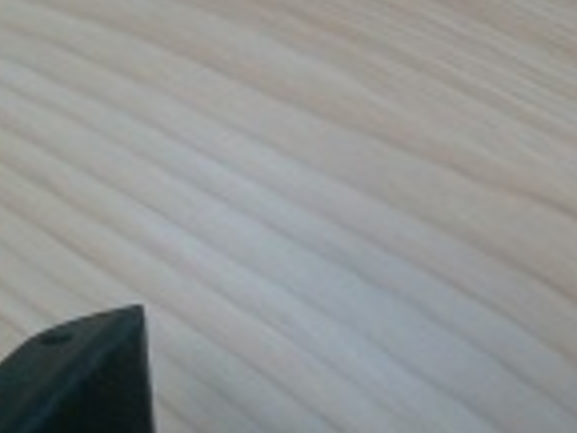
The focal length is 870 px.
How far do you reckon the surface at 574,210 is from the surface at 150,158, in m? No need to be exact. 0.07 m
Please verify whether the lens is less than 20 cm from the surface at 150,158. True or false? true
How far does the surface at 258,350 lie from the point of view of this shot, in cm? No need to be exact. 13 cm
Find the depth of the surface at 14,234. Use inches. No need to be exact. 6 in
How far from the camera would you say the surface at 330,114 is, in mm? 156 mm
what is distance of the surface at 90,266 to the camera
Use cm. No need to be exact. 14 cm
